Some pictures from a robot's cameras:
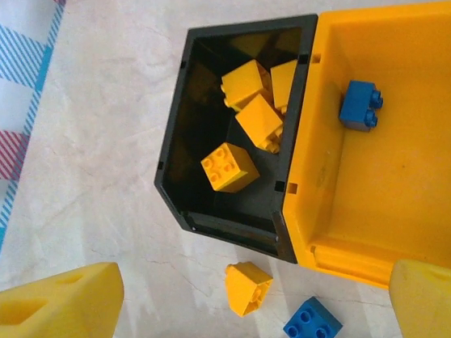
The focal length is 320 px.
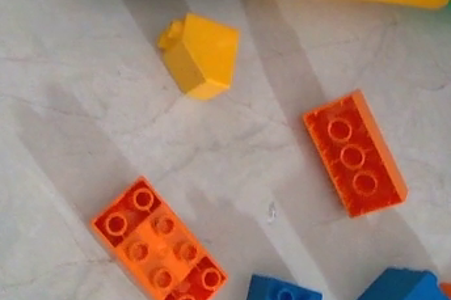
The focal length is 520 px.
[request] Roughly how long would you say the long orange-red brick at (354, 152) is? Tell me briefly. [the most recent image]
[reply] around 6.3 cm
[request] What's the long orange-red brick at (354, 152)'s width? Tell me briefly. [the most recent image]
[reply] 3.5 cm
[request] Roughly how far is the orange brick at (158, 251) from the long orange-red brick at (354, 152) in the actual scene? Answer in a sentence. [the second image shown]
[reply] It's about 12.1 cm.
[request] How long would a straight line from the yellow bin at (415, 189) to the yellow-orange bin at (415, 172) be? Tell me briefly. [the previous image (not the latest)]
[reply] Looks like 1.3 cm.
